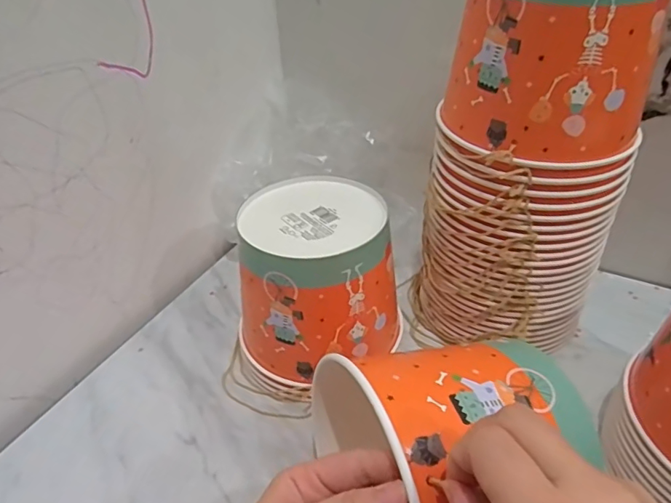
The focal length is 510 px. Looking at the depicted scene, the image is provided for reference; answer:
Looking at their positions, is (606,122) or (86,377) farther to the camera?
(86,377)

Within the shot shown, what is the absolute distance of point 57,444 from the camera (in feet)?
1.46

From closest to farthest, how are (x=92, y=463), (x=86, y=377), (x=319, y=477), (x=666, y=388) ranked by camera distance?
(x=319, y=477)
(x=666, y=388)
(x=92, y=463)
(x=86, y=377)

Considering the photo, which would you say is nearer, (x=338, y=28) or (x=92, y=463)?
(x=92, y=463)

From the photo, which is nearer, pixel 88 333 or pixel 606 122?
pixel 606 122

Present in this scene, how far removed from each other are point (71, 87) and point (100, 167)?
2.92 inches

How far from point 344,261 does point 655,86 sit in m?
0.34

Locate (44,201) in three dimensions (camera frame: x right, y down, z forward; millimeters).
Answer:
(-249, -43, 435)

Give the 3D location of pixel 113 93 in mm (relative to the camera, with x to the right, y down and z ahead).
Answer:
(-201, -143, 459)

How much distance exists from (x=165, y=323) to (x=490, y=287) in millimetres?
345

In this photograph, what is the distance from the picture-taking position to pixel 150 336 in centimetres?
54.3

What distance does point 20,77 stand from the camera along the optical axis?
1.274ft

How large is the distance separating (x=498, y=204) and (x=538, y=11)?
0.450ft

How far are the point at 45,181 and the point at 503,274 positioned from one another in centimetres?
39.8

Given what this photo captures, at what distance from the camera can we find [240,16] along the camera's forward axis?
56.3cm

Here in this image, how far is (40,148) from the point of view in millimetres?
418

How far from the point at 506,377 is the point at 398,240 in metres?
0.31

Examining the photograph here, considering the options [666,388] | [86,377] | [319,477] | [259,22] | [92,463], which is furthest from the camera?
[259,22]

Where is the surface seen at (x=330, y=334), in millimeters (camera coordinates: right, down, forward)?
(-4, 70, 427)

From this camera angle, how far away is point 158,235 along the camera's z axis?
1.837 ft

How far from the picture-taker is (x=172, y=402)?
0.48 metres

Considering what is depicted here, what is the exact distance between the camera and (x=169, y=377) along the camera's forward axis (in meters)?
0.50

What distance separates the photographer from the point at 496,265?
43.3 centimetres
